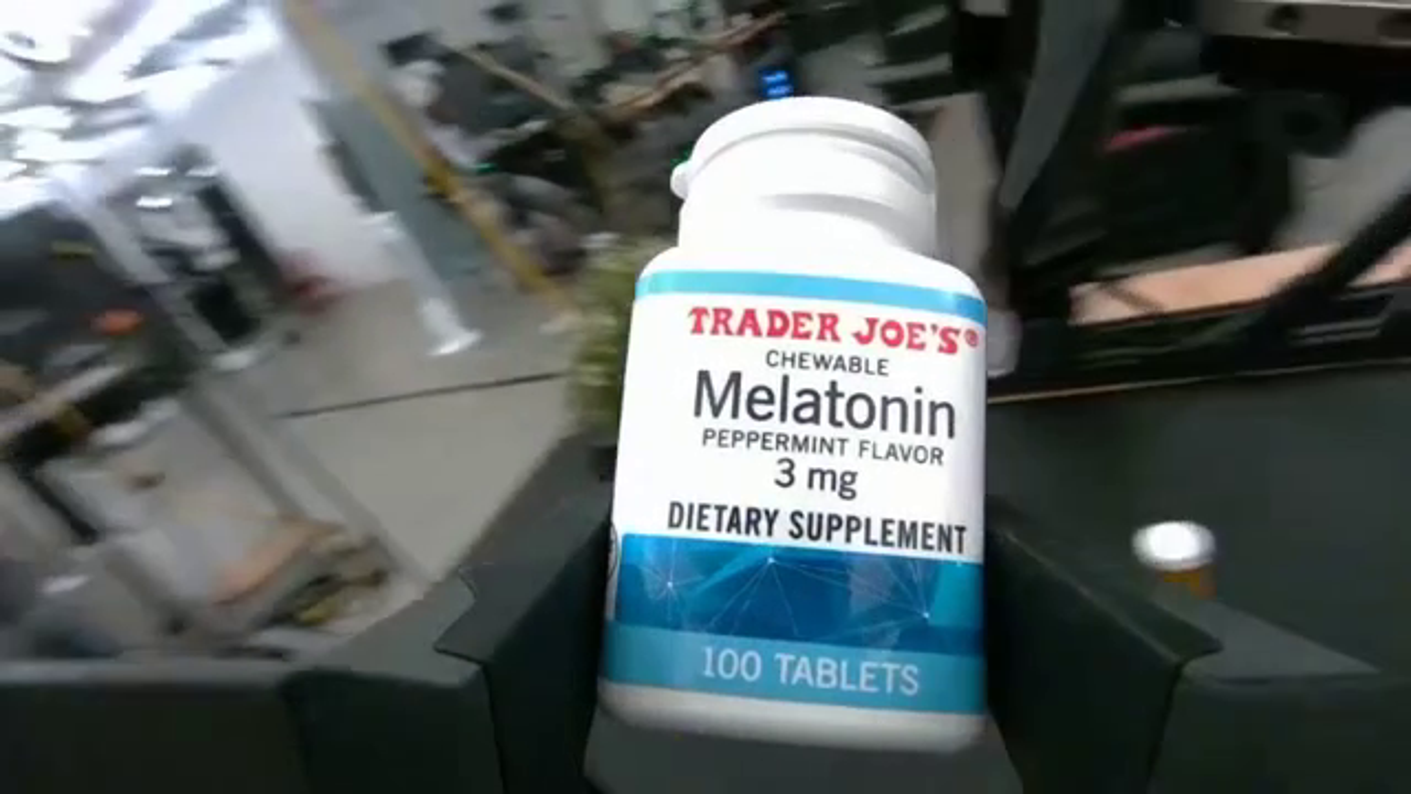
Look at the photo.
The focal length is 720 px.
Prompt: Can u tell how long the bottle at pixel (790, 638) is
In millimeters, please.
Response: 82 millimetres.

Prompt: In this image, is the bottle at pixel (790, 638) narrower than 30 millimetres? Answer yes or no.
Response: No.

Prompt: How far does the camera sit from the bottle at pixel (790, 638) in millimeters?
Response: 78 millimetres.

